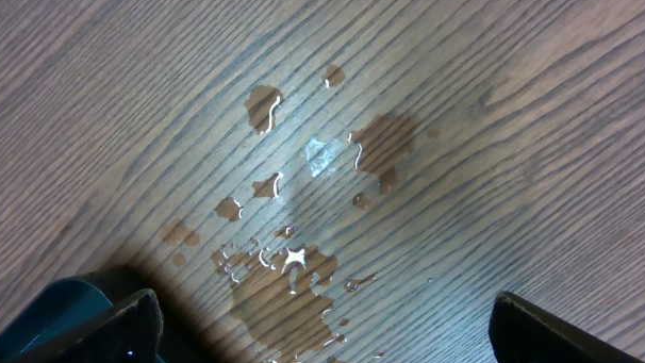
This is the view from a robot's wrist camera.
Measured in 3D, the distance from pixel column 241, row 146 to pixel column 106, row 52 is 10.8 cm.
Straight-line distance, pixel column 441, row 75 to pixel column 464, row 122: 3.3 cm.
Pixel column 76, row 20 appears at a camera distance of 22.6 cm.
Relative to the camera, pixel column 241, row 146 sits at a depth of 22.6 cm.
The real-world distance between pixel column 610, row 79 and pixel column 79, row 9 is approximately 33.6 cm.
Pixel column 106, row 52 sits 22.6 cm from the camera.
